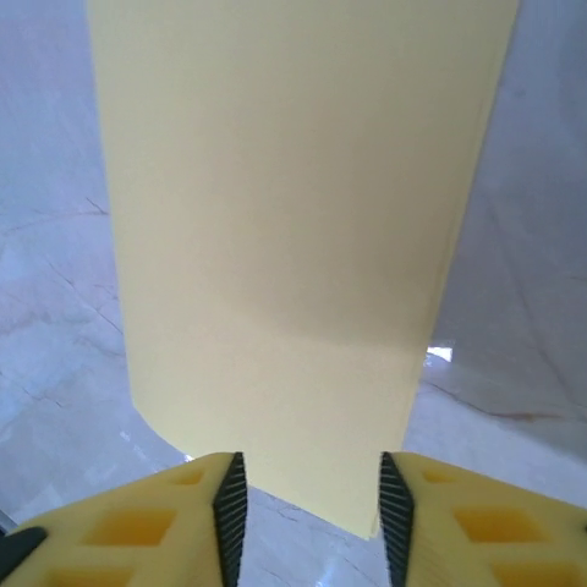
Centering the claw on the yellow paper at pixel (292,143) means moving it 0.2 in to the left and 2.2 in up.
